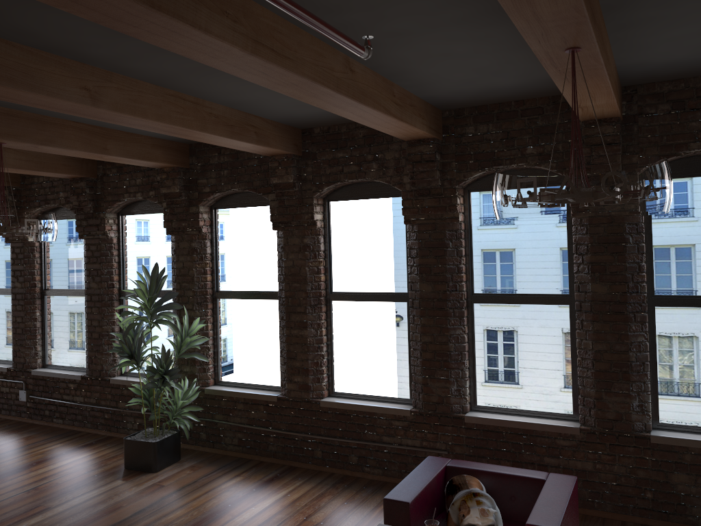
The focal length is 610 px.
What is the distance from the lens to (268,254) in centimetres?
654

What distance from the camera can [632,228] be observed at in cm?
476

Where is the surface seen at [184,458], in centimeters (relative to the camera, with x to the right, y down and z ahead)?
(-176, 237, 644)

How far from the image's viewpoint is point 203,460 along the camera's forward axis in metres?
6.36

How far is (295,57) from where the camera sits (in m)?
3.23

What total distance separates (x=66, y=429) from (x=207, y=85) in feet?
17.8

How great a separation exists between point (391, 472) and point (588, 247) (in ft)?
8.94

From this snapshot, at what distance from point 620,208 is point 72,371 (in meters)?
7.35

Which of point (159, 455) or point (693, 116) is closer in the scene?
point (693, 116)

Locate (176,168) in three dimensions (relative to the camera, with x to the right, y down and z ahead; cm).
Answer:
(-189, -72, 659)

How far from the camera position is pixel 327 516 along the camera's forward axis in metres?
4.97

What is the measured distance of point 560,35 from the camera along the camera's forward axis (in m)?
2.73

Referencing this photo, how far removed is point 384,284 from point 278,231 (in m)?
1.27

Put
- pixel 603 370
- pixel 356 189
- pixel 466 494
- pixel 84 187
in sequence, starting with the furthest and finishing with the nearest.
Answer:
pixel 84 187, pixel 356 189, pixel 603 370, pixel 466 494

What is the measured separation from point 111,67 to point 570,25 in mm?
2796

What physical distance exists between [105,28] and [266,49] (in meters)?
0.92

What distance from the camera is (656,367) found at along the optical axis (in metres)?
4.80

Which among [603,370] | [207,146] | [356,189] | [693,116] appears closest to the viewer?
[693,116]

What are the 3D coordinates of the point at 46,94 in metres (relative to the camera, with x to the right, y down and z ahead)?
(-1.78, -0.82, 3.55)

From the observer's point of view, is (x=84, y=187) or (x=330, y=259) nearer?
(x=330, y=259)

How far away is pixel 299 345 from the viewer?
6120 mm

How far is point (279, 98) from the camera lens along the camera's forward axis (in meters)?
4.83

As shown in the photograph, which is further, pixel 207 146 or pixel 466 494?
pixel 207 146
